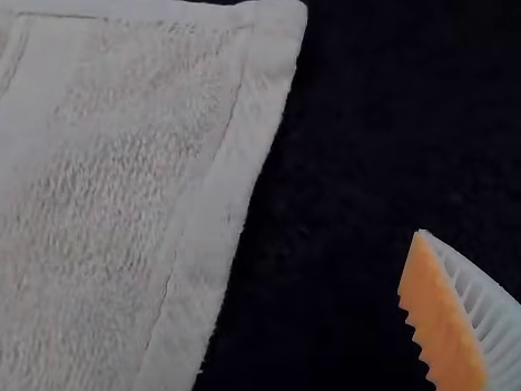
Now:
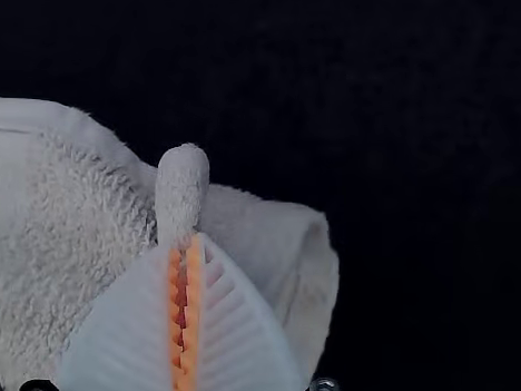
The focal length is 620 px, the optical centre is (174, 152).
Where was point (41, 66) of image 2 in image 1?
out of view
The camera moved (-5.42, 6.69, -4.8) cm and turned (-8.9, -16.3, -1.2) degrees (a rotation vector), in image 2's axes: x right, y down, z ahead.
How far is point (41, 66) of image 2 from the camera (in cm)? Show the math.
Match in image 1: out of view, so can't triangulate
Depth by eye ~ 26.7 cm
